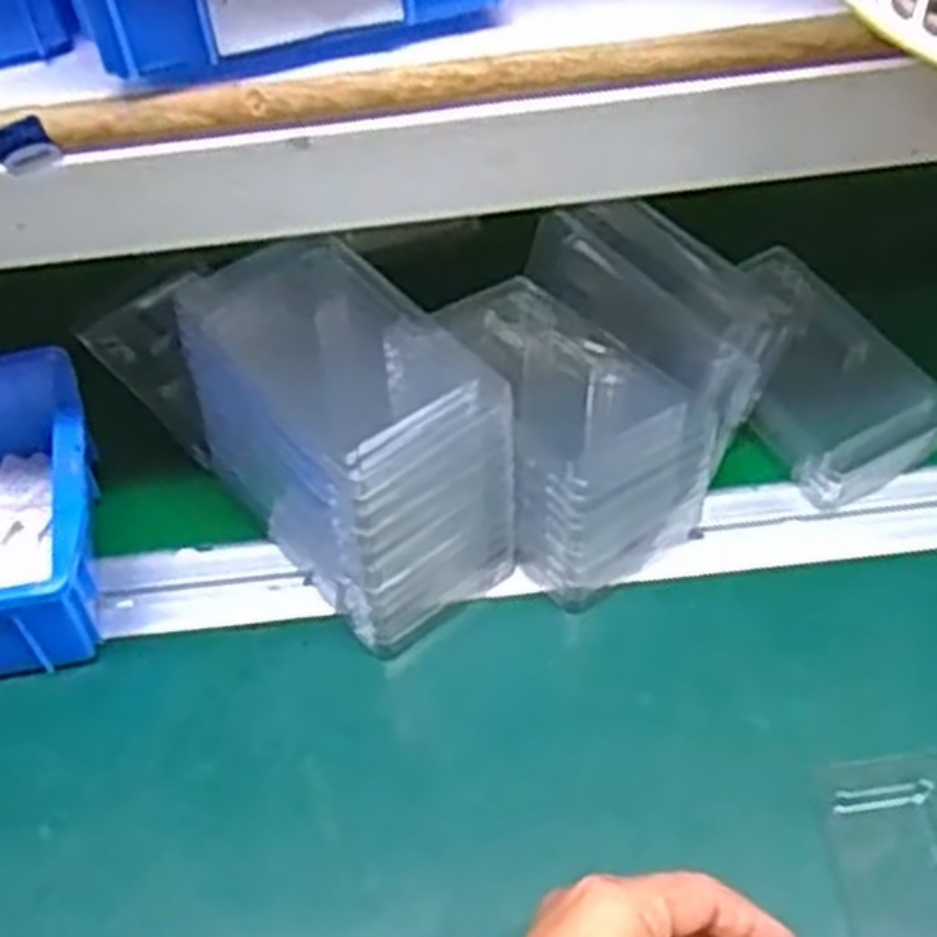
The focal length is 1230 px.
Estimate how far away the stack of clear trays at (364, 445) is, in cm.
51.5
